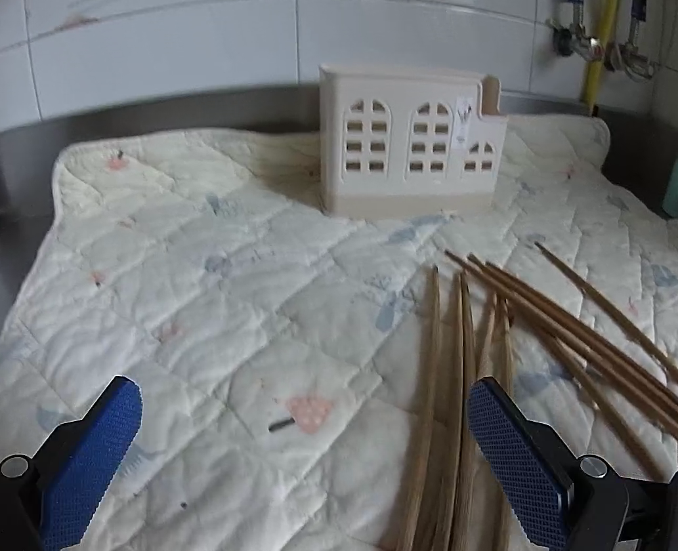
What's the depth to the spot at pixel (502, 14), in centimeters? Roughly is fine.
43

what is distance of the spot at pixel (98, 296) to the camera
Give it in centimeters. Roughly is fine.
28

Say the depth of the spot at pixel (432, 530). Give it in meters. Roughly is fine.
0.16

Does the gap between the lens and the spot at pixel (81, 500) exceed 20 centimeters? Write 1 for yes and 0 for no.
0

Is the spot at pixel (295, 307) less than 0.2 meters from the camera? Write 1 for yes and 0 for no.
0

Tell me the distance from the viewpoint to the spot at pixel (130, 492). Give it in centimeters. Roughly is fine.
16

